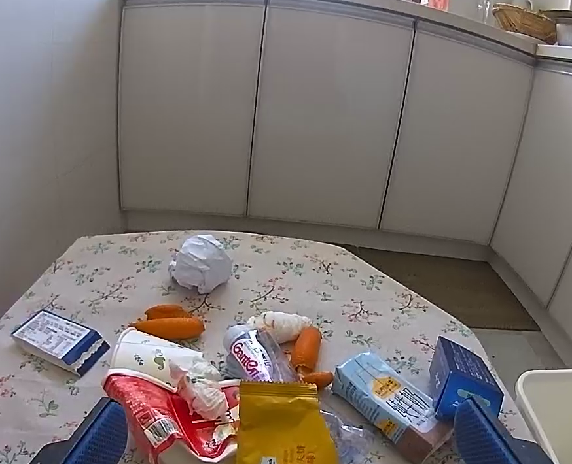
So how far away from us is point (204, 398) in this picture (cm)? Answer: 28.8 centimeters
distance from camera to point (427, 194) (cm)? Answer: 117.5 centimeters
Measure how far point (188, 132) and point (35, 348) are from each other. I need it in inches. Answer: 33.1 inches
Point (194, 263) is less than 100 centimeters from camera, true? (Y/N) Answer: Y
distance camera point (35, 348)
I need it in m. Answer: 0.351 meters
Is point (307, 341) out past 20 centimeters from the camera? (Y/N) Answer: Y
